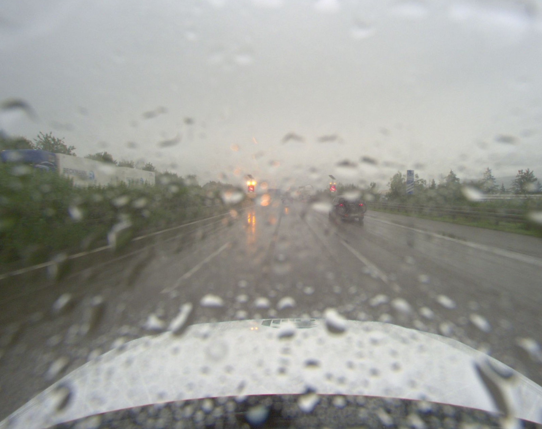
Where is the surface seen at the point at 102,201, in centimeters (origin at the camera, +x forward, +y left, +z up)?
(1170, 585, 46)

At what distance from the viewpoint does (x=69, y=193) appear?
10.2 meters

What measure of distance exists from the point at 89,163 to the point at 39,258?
19914 millimetres

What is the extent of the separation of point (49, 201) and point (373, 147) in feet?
86.0

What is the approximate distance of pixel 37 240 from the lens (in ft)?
29.1

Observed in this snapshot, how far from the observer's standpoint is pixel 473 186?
27.4 m

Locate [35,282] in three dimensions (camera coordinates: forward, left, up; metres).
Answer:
(8.77, 5.98, -1.67)

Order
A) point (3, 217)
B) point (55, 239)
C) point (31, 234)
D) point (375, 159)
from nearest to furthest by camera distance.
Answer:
point (3, 217) < point (31, 234) < point (55, 239) < point (375, 159)

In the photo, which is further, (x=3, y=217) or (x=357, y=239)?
(x=357, y=239)

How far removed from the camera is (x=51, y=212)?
1010cm

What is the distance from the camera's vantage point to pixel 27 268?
24.7 feet

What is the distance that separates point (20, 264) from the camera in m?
8.25

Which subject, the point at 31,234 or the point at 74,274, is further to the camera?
the point at 74,274

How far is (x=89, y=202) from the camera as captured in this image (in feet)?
37.6

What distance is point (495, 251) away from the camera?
8802 mm

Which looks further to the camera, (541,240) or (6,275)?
(541,240)

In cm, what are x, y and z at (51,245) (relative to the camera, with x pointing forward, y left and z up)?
(953, 611, -82)

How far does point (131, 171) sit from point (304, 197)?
122 feet

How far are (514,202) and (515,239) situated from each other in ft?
39.7

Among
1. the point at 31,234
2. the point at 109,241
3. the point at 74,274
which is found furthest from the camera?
the point at 109,241

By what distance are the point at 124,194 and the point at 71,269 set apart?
400cm

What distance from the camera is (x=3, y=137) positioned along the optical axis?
35984mm

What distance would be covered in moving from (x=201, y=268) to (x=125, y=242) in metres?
5.55
